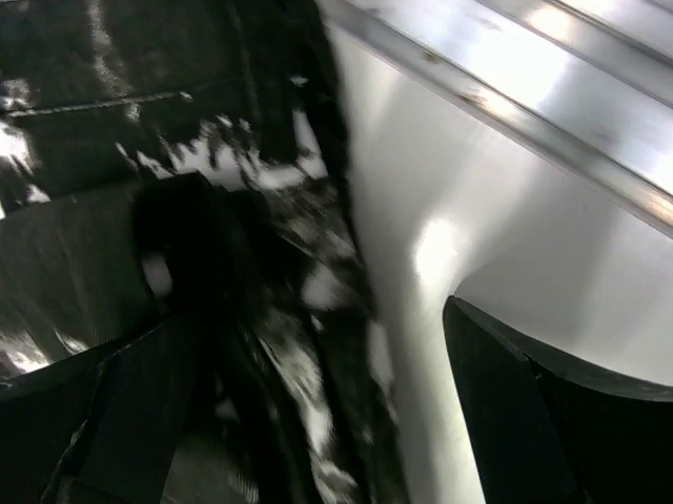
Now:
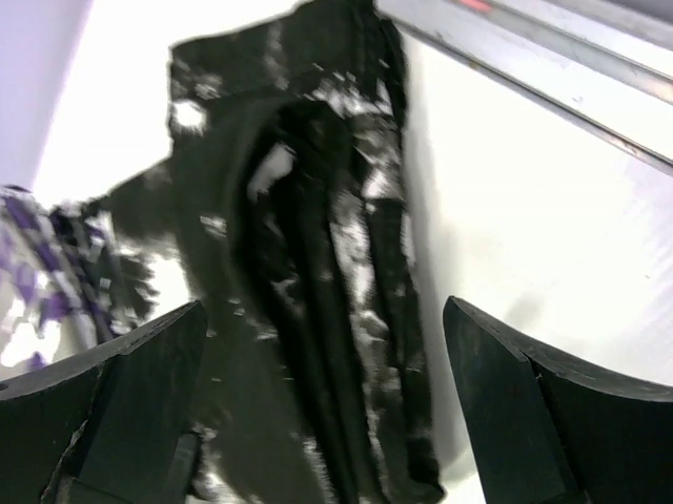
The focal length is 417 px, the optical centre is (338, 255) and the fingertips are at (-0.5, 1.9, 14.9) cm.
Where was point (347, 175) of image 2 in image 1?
[268, 292]
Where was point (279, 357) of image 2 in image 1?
out of view
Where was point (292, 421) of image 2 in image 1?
out of view
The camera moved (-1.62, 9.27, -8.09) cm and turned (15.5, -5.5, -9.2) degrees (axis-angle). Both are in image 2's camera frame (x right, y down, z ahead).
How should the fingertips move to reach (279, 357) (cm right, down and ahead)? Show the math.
In image 1: out of view, so can't triangulate
Depth ≈ 21.2 cm
Right of the camera = (x − centre x) × depth / focal length = (279 − 338) × 21.2 / 417 = -3.0 cm
Down from the camera = (y − centre y) × depth / focal length = (357 − 255) × 21.2 / 417 = 5.2 cm
Offset = (right, down, depth) − fingertips = (-3.0, 5.2, 21.2) − (-0.5, 1.9, 14.9) = (-2.5, 3.3, 6.3) cm
Is that point where the fingertips would close? no
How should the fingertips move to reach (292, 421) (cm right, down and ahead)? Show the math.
In image 1: out of view, so can't triangulate
Depth ≈ 21.1 cm
Right of the camera = (x − centre x) × depth / focal length = (292 − 338) × 21.1 / 417 = -2.3 cm
Down from the camera = (y − centre y) × depth / focal length = (421 − 255) × 21.1 / 417 = 8.4 cm
Offset = (right, down, depth) − fingertips = (-2.3, 8.4, 21.1) − (-0.5, 1.9, 14.9) = (-1.8, 6.5, 6.2) cm
Is that point where the fingertips would close? no
